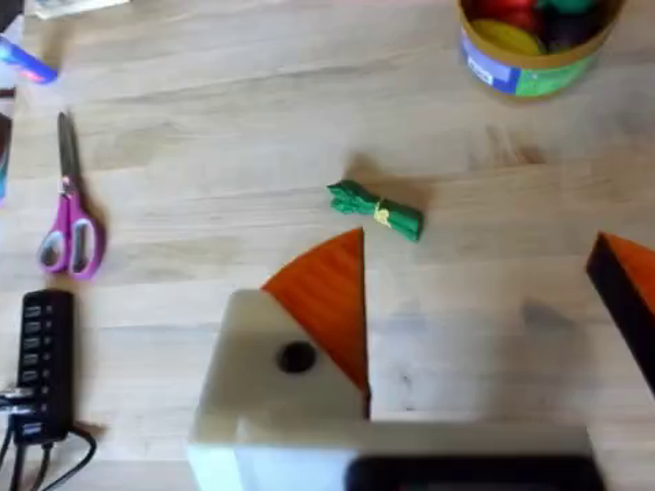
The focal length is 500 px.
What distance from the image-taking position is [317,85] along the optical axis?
0.609 metres

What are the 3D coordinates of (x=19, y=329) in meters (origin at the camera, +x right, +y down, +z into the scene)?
(-0.353, 0.097, 0.594)

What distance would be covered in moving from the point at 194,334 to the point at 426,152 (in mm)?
320

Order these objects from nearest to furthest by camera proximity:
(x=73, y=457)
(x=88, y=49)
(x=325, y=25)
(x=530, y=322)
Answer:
(x=530, y=322) → (x=73, y=457) → (x=325, y=25) → (x=88, y=49)

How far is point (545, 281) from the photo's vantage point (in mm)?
470

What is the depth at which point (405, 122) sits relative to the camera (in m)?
0.562

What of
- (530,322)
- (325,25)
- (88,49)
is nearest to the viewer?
(530,322)

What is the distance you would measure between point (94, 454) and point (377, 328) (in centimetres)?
32.4

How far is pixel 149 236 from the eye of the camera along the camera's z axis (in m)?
0.598

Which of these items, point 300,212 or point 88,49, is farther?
point 88,49

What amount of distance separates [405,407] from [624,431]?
192 mm

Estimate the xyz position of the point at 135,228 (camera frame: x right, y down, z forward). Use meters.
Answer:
(-0.227, -0.020, 0.607)

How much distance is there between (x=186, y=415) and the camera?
20.41 inches

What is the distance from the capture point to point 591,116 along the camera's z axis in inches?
20.04

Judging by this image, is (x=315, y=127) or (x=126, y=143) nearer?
(x=315, y=127)

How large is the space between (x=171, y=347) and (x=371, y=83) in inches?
14.81

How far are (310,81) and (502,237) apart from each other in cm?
30.2

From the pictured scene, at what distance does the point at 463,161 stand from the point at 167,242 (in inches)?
13.72

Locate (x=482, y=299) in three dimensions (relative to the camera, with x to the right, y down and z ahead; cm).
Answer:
(15.3, 5.3, 48.0)

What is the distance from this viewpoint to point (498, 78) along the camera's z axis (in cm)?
48.4

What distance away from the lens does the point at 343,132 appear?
1.894 feet

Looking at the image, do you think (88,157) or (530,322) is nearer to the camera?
(530,322)

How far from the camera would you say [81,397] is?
1.818 ft
